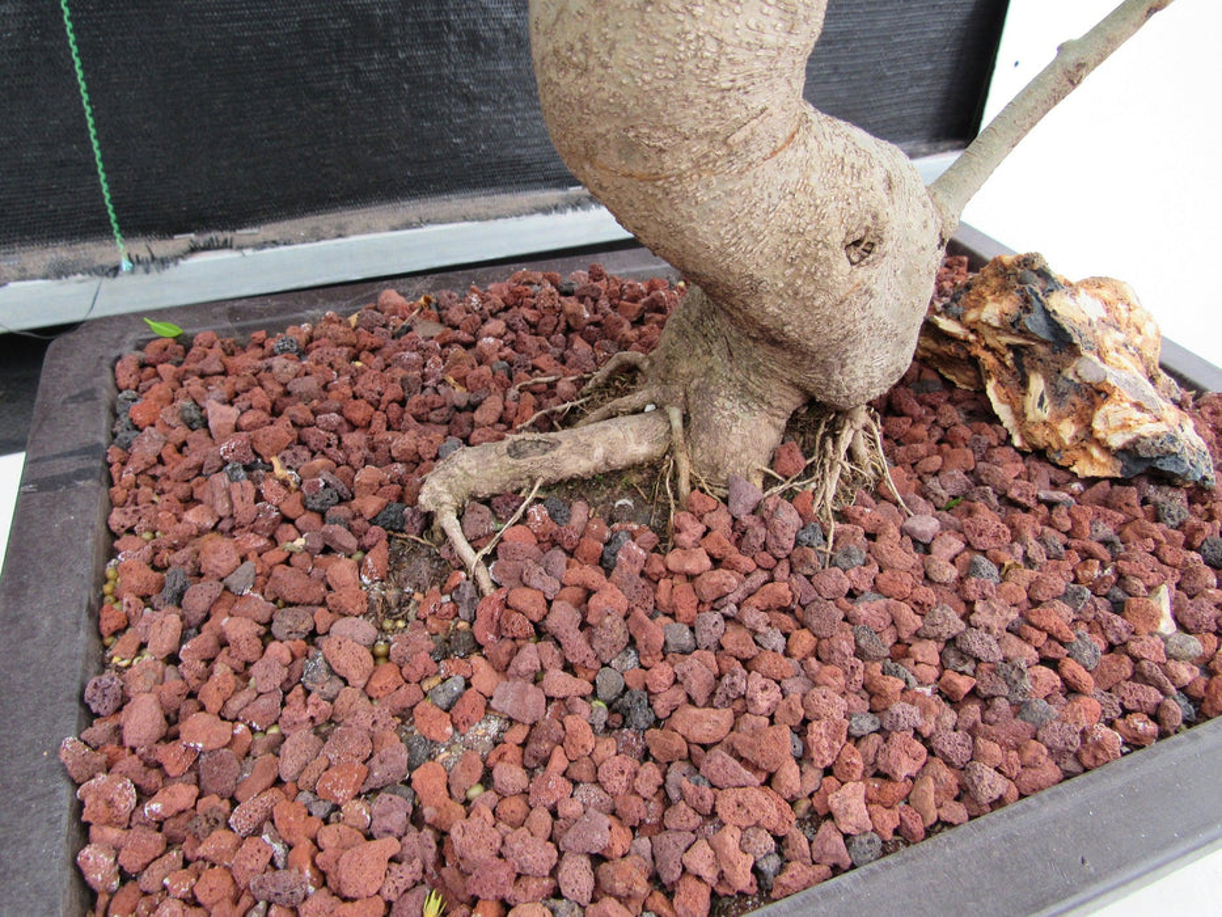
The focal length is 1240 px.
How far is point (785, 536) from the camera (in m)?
0.39
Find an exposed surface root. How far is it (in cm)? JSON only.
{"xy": [536, 469], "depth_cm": 40.3}
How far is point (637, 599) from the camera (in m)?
0.38
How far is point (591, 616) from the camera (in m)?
0.37
